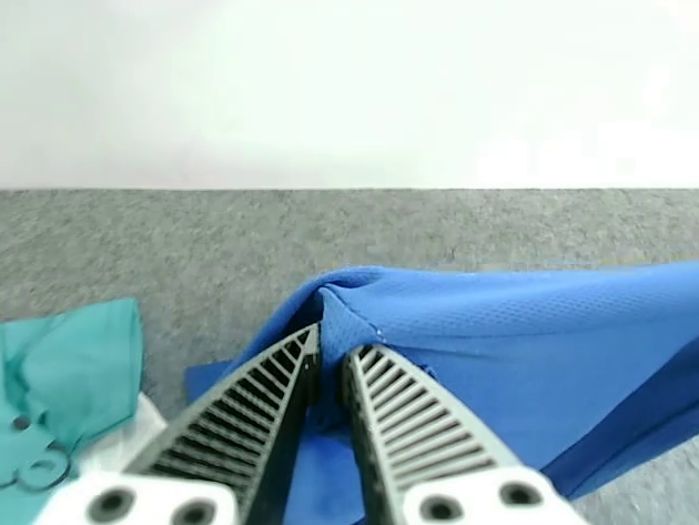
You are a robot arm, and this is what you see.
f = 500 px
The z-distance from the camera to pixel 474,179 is 538 mm.
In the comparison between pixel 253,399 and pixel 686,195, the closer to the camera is pixel 253,399.
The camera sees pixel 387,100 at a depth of 465 mm.
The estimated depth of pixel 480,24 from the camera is 419 mm.
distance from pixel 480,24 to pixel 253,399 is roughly 409 mm
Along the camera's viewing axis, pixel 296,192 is 488 mm out.
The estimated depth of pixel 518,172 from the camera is 537 mm.
